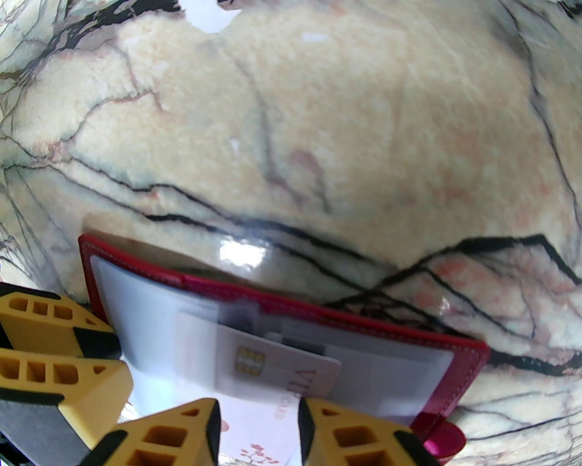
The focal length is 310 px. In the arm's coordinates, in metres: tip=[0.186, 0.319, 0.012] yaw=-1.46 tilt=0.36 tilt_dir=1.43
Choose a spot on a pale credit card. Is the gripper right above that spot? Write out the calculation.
Pale credit card: at (278, 372)
Spot straight below the gripper: (271, 384)
Error right in the image ~ 0.002 m
Error up in the image ~ 0.007 m
Image right, in the arm's axes = (cos(yaw), sin(yaw)) = (cos(-1.46), sin(-1.46)) = (0.111, -0.994)
Image up, in the arm's axes = (-sin(yaw), cos(yaw)) = (0.994, 0.111)
Move = error right * image right + error up * image up = 0.002 * (0.111, -0.994) + 0.007 * (0.994, 0.111) = (0.007, -0.001) m
Goal = tip + move = (0.186, 0.319) + (0.007, -0.001) = (0.193, 0.318) m
Length of the move = sqrt(0.007**2 + (-0.001)**2) = 0.007 m
Lined up (within 0.02 m)? 0.007 < 0.02, so yes
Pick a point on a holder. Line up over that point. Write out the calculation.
Holder: at (363, 323)
Spot straight below the gripper: (271, 384)
Error right in the image ~ 0.024 m
Error up in the image ~ 0.027 m
Image right, in the arm's axes = (cos(yaw), sin(yaw)) = (cos(-1.46), sin(-1.46)) = (0.111, -0.994)
Image up, in the arm's axes = (-sin(yaw), cos(yaw)) = (0.994, 0.111)
Move = error right * image right + error up * image up = 0.024 * (0.111, -0.994) + 0.027 * (0.994, 0.111) = (0.030, -0.021) m
Goal = tip + move = (0.186, 0.319) + (0.030, -0.021) = (0.216, 0.298) m
Length of the move = sqrt(0.030**2 + (-0.021)**2) = 0.037 m
Lined up before the move (within 0.02 m)? 0.037 >= 0.02, so no
